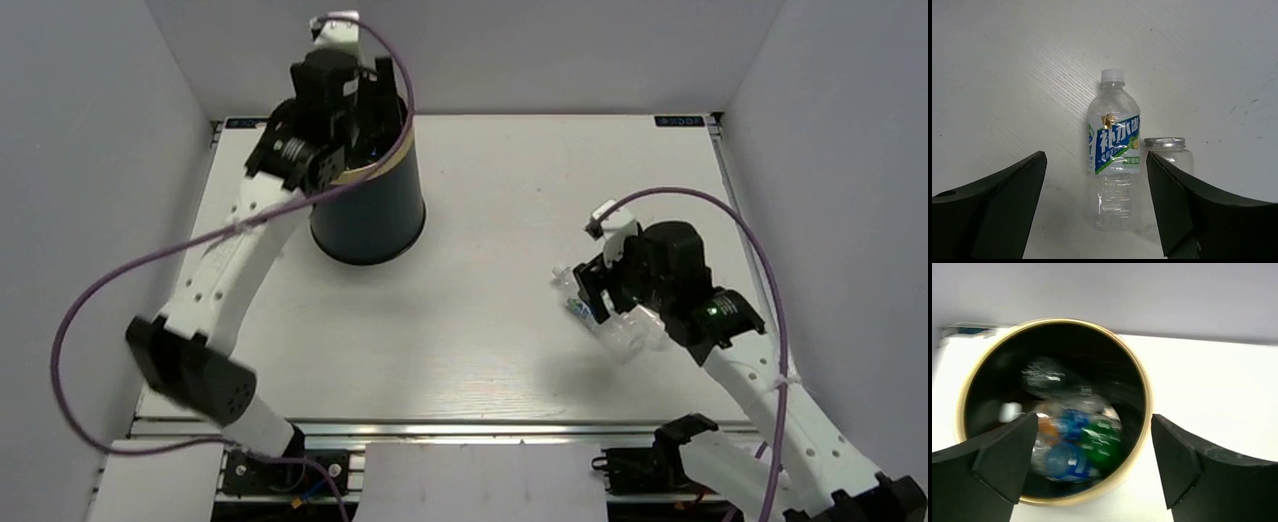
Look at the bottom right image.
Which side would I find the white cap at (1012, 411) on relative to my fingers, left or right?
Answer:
Left, no doubt.
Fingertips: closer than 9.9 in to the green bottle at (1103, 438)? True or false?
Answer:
True.
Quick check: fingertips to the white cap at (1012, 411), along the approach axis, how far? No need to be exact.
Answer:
About 10 cm along the axis.
